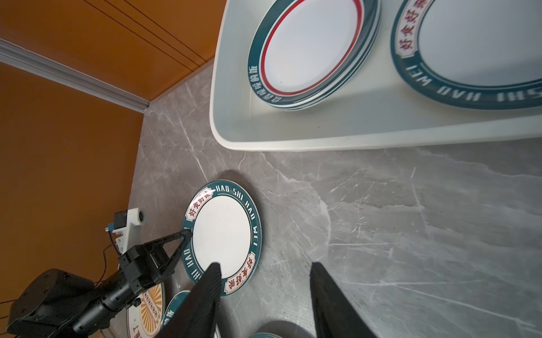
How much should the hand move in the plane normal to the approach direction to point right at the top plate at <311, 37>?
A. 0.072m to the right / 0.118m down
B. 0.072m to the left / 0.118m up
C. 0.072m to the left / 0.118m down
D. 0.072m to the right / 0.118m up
D
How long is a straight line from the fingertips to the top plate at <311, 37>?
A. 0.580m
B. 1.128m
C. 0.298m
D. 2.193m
C
